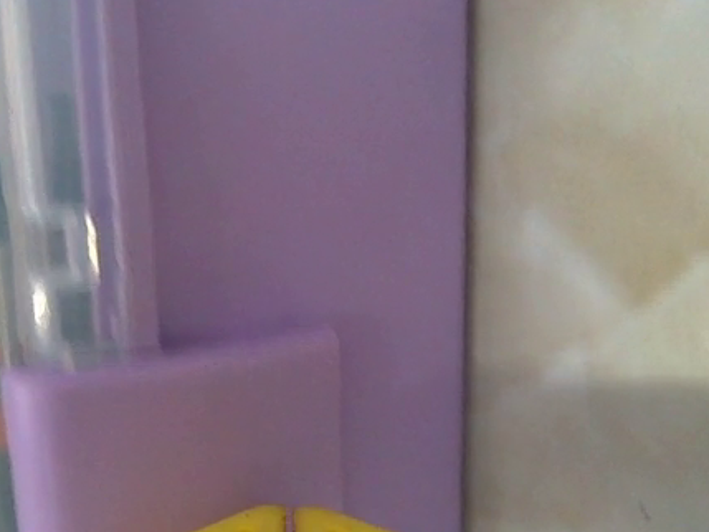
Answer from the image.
| pixel [597, 12] camera distance | 0.10 meters. |
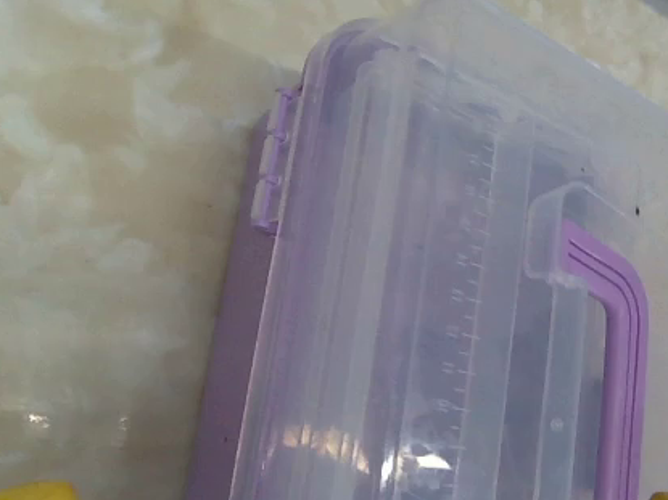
| pixel [78, 291] camera distance | 0.24 meters. |
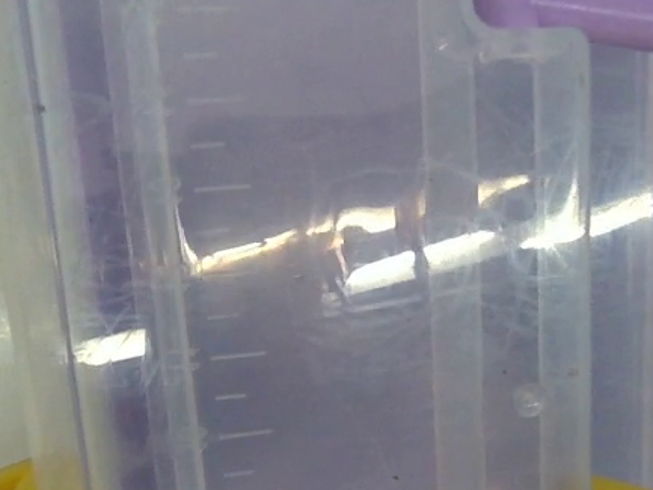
| pixel [15, 459] camera distance | 0.19 meters. |
